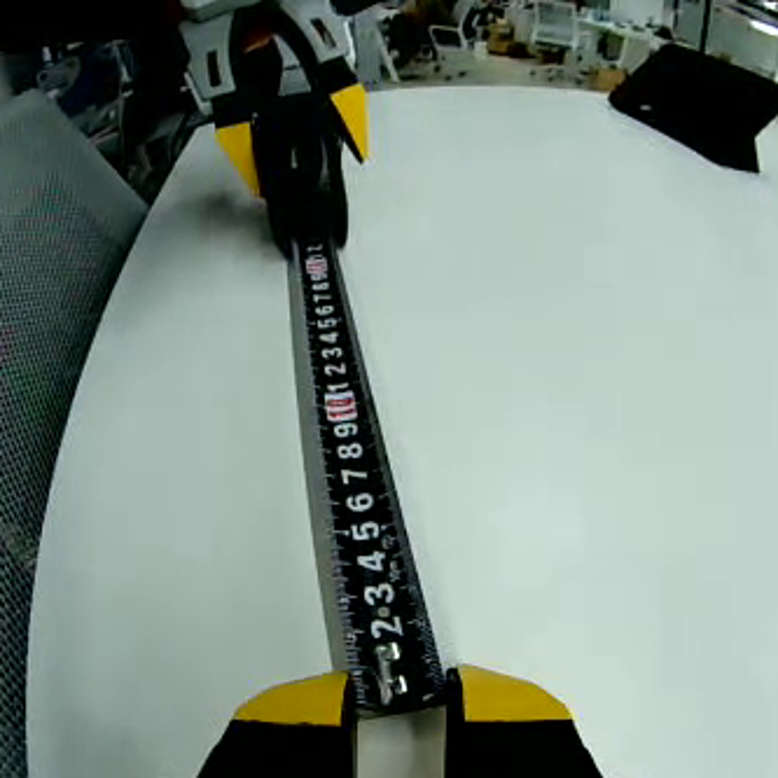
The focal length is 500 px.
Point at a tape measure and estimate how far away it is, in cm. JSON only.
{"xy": [363, 545], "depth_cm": 14.3}
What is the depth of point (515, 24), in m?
2.86
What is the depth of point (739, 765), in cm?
9.7
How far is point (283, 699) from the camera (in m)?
0.09
